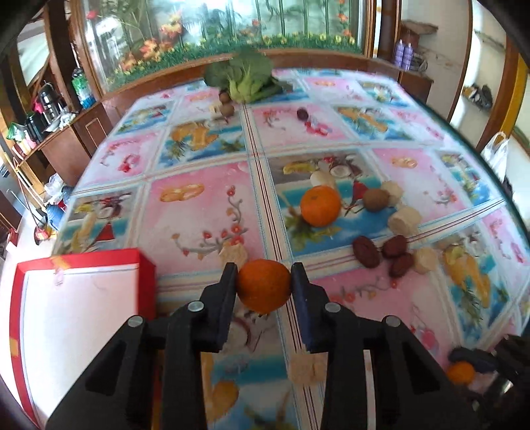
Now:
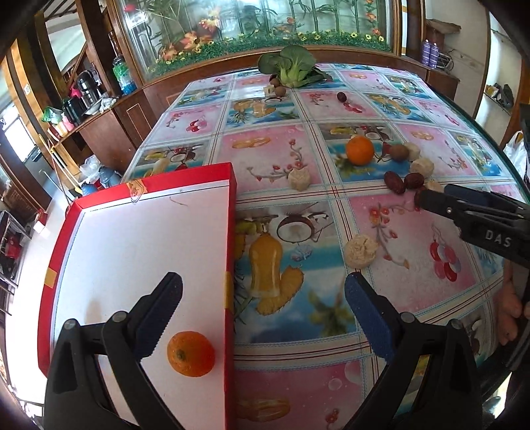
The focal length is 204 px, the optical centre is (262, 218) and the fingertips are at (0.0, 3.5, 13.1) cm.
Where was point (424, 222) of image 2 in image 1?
[401, 302]
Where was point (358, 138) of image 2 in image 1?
[320, 190]
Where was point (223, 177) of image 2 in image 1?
[134, 263]
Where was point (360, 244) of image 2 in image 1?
[308, 366]
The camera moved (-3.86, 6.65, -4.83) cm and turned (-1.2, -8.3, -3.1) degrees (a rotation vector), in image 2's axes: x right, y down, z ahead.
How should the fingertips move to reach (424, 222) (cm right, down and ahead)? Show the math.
Same point in image 1: (401, 302)
Lens distortion: too large to triangulate
Depth by eye ~ 15.5 cm
Right of the camera ~ 16.0 cm
Down from the camera ~ 0.4 cm
From the fingertips = (right, down, depth) - fingertips = (16.0, 0.4, 15.5) - (0.0, 3.5, 13.1) = (16.0, -3.1, 2.4) cm
If I closed now, would that point be between the fingertips? no
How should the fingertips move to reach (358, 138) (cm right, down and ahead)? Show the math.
Same point in image 1: (320, 190)
Lens distortion: too large to triangulate
Depth by eye ~ 19.7 cm
Right of the camera ~ 10.7 cm
Down from the camera ~ -8.9 cm
From the fingertips = (right, down, depth) - fingertips = (10.7, -8.9, 19.7) - (0.0, 3.5, 13.1) = (10.7, -12.4, 6.6) cm
If I closed now, would that point be between the fingertips? no
